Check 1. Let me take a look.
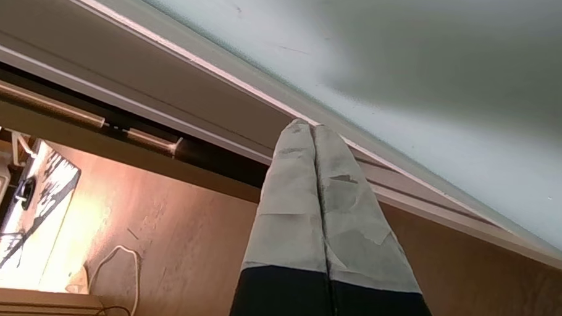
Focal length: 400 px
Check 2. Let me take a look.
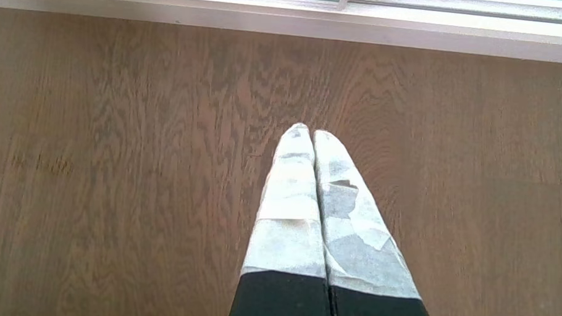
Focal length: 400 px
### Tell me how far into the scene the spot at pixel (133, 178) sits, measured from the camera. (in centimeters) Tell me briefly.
Maybe 63 centimeters.

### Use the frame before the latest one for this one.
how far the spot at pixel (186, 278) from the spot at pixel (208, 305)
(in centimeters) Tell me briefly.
About 18 centimeters, straight-line.

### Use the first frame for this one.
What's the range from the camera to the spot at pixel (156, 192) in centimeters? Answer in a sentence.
I'd say 182 centimeters.

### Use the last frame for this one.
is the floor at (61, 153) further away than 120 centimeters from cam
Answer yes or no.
no

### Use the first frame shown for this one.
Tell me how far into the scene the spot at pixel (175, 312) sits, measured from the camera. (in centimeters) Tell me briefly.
Around 142 centimeters.

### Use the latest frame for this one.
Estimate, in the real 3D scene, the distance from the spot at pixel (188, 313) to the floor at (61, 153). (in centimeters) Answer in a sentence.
It comes to 33 centimeters.

